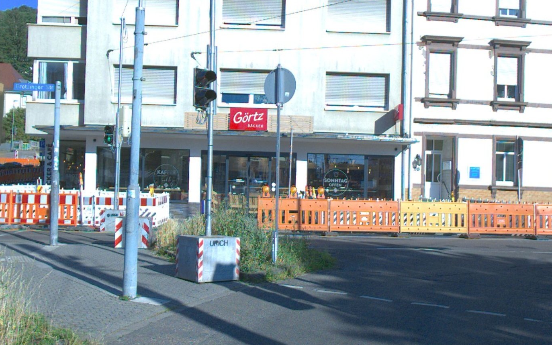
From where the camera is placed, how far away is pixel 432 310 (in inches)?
310

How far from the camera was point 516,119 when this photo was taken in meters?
26.4

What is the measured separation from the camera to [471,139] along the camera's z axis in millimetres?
26333

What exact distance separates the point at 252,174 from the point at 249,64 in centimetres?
604

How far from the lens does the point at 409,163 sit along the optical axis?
84.8 ft

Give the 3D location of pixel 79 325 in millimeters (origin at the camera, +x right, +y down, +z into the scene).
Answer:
(-1954, 1445, 6429)

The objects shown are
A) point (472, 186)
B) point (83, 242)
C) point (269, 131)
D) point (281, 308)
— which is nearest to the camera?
point (281, 308)

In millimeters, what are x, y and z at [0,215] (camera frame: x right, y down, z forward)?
(-9584, 1412, 22545)

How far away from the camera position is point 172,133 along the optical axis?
79.6ft

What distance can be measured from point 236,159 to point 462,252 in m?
17.0

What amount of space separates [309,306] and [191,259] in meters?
2.29

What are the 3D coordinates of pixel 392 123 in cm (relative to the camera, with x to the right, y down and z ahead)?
(461, -184, 2573)

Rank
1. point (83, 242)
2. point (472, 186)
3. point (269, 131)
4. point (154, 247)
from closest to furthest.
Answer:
point (154, 247) → point (83, 242) → point (269, 131) → point (472, 186)

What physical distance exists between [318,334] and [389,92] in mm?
20362

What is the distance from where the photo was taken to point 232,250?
31.4 ft

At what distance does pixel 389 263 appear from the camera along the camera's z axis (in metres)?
12.4

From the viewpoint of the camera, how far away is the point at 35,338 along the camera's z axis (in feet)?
17.8

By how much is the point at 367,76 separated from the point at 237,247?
17543 mm

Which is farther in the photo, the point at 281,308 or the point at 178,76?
the point at 178,76

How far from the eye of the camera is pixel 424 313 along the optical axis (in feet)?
25.3

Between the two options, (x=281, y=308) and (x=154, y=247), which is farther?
(x=154, y=247)

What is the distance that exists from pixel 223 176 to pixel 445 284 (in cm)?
2035
